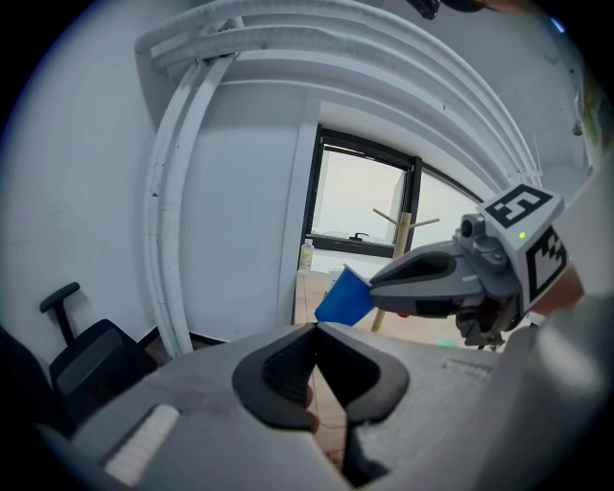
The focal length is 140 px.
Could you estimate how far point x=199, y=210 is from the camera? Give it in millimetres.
724 mm
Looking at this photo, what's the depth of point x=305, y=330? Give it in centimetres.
9.6 cm
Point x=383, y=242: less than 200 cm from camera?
yes
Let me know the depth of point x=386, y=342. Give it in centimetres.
6.6 cm
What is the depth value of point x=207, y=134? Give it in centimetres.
64.0 cm
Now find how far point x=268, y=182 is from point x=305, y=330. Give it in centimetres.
80.0 cm
